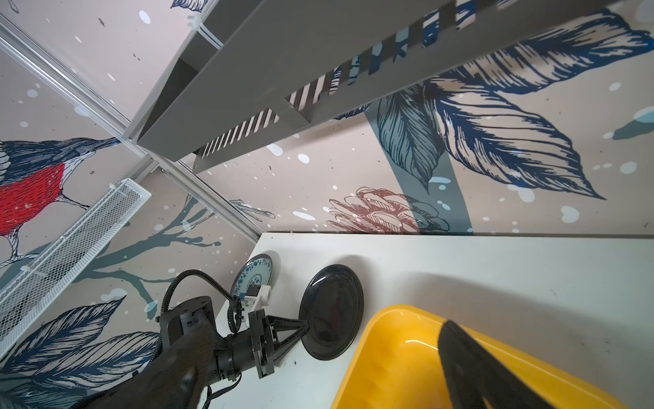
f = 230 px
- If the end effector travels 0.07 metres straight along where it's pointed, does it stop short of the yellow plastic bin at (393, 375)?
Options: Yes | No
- Yes
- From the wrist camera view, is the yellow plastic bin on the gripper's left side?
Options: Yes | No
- No
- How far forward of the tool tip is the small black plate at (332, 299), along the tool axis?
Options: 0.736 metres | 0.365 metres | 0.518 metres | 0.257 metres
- 0.257 metres
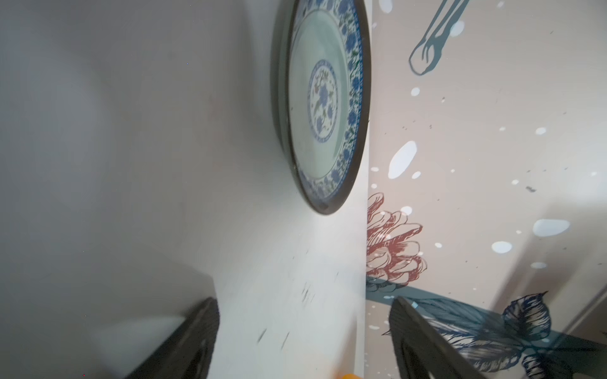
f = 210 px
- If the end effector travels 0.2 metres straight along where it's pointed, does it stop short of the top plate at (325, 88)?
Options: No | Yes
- No
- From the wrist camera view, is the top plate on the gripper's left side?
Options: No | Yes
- No
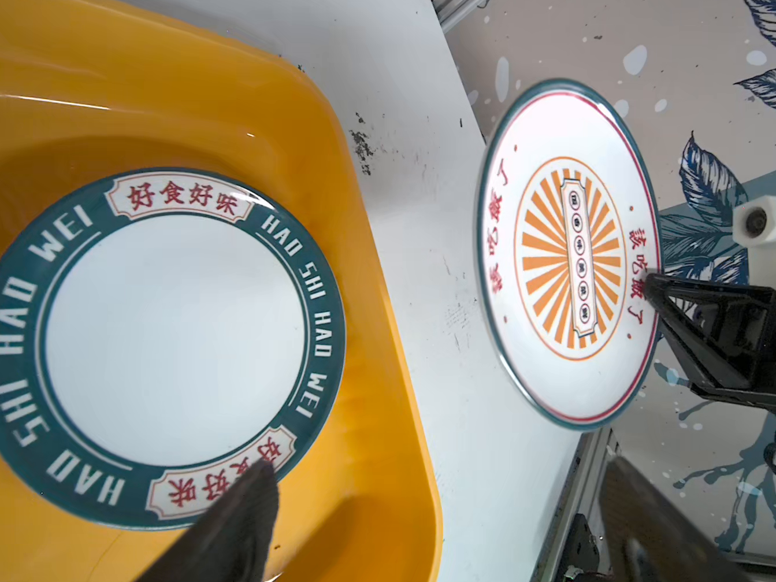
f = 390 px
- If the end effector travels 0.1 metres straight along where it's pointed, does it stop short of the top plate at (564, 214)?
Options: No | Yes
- Yes
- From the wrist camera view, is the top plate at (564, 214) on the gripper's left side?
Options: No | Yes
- No
